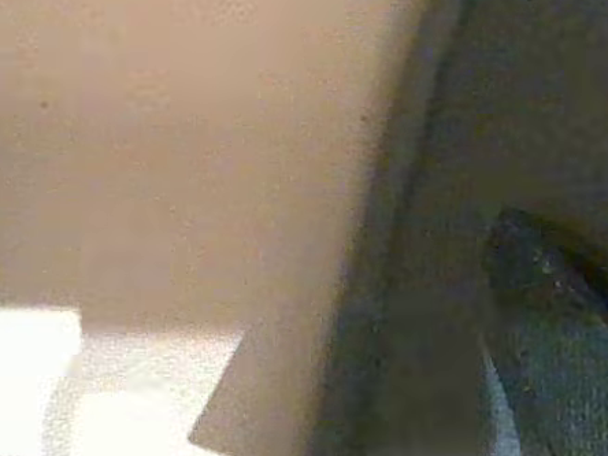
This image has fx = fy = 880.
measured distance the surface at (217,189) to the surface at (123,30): 0.031 metres
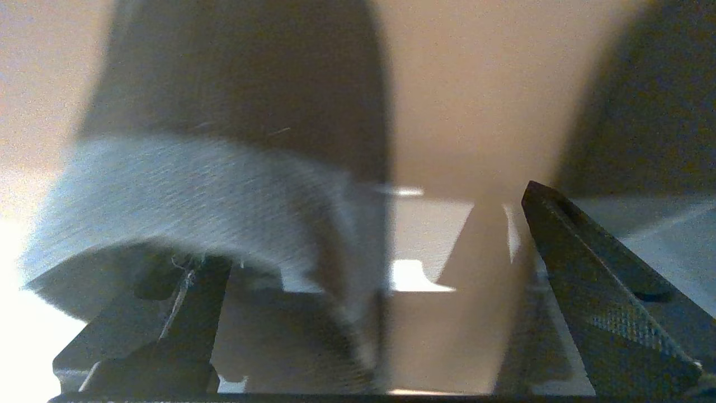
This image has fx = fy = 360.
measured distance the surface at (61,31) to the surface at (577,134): 0.202 metres
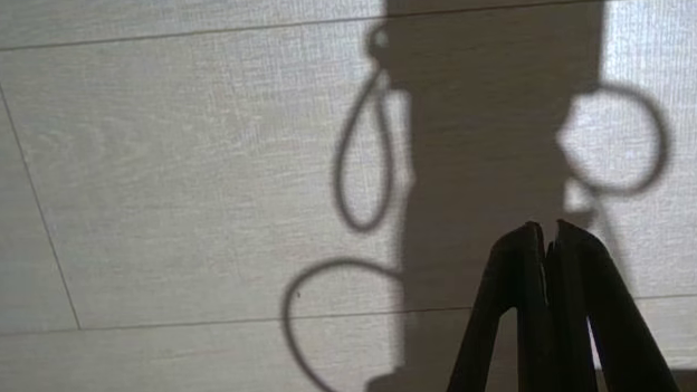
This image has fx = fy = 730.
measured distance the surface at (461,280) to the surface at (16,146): 0.305 metres
